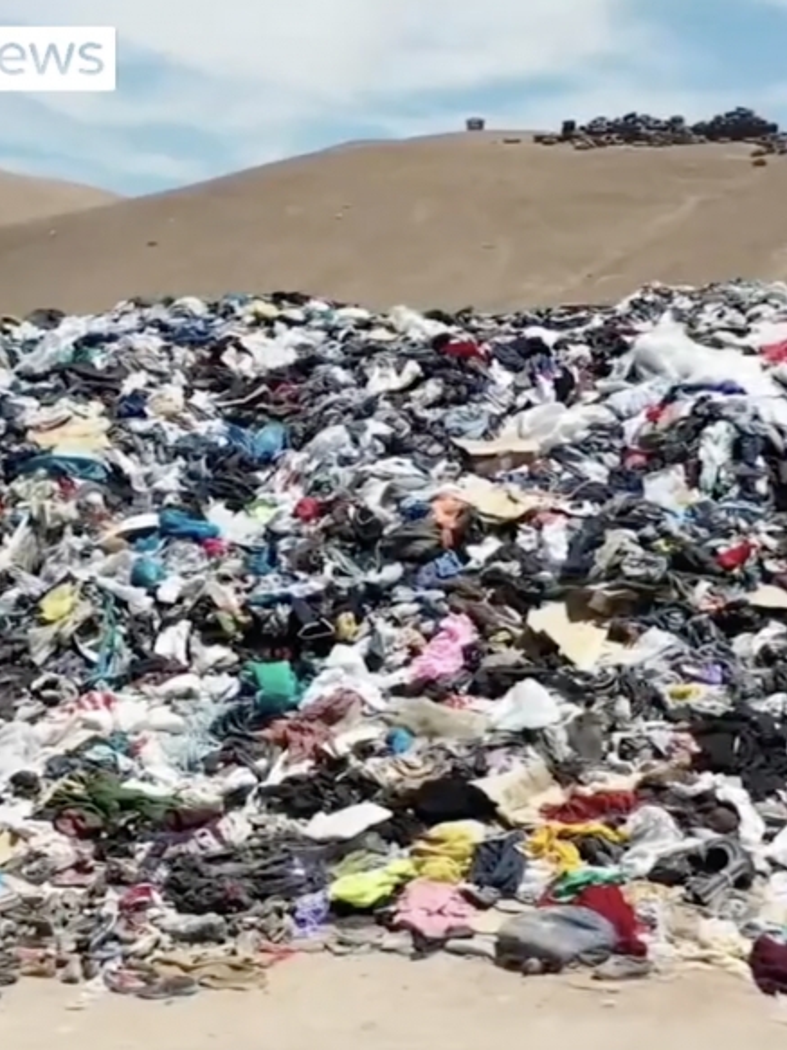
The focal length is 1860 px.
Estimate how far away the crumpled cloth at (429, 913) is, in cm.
643.0
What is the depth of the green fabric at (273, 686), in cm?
825.0
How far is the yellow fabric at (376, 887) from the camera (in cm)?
658.6
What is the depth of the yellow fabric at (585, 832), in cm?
684.4
